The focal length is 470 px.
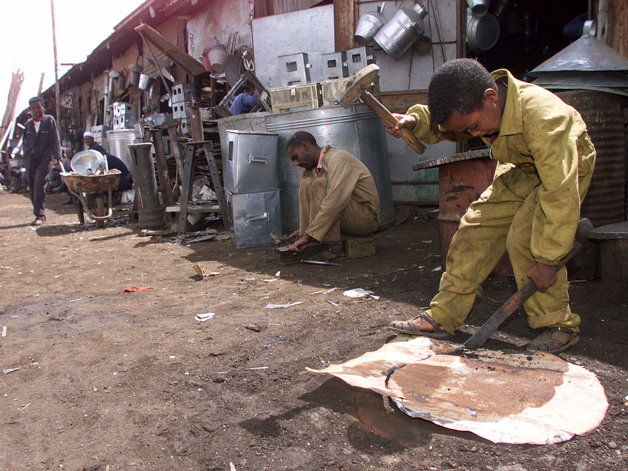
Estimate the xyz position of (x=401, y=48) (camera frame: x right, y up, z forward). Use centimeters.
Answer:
(125, 264, 673)

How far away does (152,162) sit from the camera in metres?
7.64

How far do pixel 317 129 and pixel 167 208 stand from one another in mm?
2793

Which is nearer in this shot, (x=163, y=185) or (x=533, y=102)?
(x=533, y=102)

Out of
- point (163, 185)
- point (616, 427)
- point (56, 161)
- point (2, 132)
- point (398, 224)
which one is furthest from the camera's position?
point (2, 132)

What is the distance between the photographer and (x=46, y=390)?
236 cm

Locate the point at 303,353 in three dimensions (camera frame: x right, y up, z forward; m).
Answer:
(-0.06, -0.64, 2.59)

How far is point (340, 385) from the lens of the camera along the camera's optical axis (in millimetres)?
2202

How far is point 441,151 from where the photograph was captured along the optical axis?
696cm

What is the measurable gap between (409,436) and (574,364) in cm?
100

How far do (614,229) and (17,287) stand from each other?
513cm

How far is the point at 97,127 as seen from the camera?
15711 millimetres

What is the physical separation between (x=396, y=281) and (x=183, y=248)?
3.20 metres

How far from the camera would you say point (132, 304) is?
382 cm

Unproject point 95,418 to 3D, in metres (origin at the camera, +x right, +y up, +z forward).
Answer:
(-0.95, -0.80, 2.07)

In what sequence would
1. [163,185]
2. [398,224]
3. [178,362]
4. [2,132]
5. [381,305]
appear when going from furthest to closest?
[2,132], [163,185], [398,224], [381,305], [178,362]

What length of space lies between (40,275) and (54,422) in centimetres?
354

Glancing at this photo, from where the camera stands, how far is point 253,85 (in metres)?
8.63

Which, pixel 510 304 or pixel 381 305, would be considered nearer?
pixel 510 304

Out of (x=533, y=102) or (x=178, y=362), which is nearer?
(x=533, y=102)

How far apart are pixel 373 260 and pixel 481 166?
5.04ft

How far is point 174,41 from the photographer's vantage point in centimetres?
1203

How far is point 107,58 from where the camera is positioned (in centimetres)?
1688
